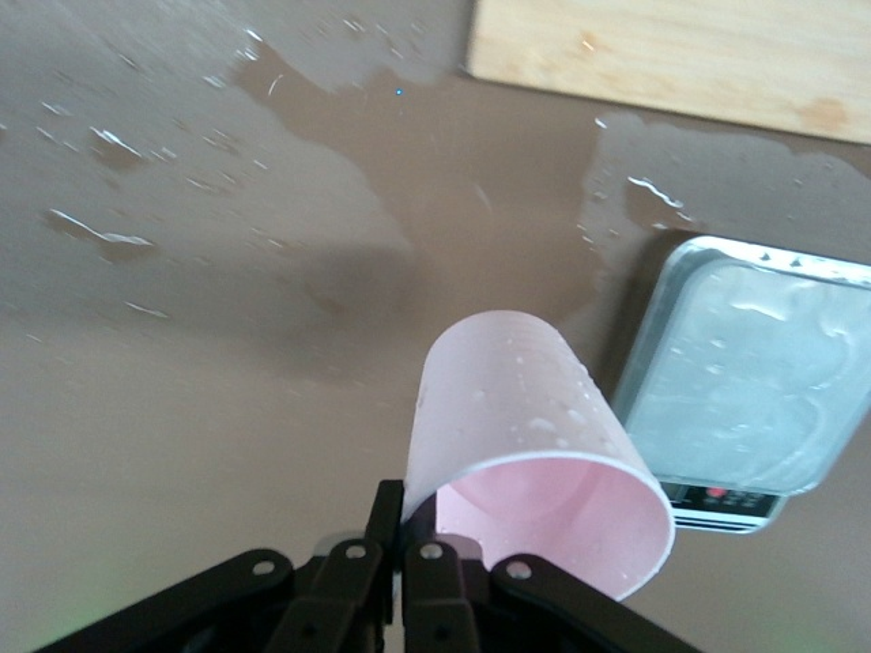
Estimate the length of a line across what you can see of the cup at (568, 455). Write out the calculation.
Real size ≈ 6.8 cm
Endpoints: (415, 418), (652, 476)
Apparent size = sqrt((652 - 415)^2 + (476 - 418)^2) = 244 px
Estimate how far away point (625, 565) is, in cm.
14.9
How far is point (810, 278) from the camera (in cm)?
27.3
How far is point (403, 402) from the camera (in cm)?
34.0
